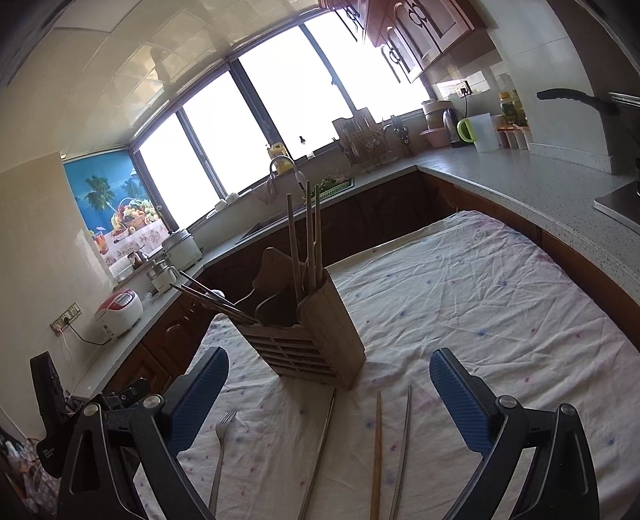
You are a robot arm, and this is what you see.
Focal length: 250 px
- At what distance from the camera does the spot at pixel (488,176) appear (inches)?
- approx. 22.1 inches
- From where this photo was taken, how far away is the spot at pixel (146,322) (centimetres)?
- approx. 102.2 centimetres
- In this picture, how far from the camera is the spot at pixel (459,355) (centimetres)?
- approx. 25.0 centimetres
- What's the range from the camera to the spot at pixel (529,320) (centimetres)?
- approx. 22.3 centimetres
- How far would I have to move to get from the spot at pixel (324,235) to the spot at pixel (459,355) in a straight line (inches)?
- approx. 45.9 inches
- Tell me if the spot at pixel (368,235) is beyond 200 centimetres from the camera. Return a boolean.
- false
